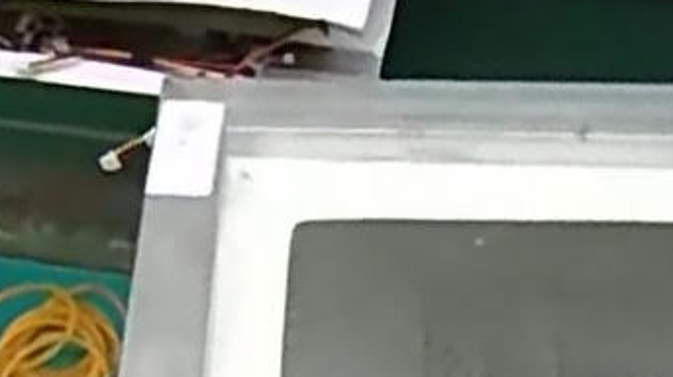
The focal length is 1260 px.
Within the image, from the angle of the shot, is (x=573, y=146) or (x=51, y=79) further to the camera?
(x=51, y=79)

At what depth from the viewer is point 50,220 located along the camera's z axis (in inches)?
20.01

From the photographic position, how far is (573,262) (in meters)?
0.499

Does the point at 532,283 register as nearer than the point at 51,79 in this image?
Yes

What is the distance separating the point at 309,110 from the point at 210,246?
0.250 ft

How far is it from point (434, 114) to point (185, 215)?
111mm

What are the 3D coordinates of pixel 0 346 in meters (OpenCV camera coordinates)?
(-0.125, 0.059, 0.462)

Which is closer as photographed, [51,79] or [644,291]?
[644,291]

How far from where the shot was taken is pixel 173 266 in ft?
1.539

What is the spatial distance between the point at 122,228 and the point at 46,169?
51 mm

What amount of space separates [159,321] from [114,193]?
0.086 metres

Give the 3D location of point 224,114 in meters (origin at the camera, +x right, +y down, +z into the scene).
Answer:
(-0.045, -0.030, 0.512)

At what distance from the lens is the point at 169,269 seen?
46.6 centimetres

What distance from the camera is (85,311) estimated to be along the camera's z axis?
474 mm

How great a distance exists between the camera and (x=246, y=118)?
20.21 inches

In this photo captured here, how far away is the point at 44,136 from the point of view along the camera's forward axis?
0.531 metres

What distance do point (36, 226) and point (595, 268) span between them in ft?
0.731

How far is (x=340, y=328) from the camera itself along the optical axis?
475 millimetres

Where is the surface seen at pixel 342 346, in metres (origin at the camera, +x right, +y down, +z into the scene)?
(0.002, 0.059, 0.470)

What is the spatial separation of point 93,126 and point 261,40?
82mm

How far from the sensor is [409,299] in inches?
18.94
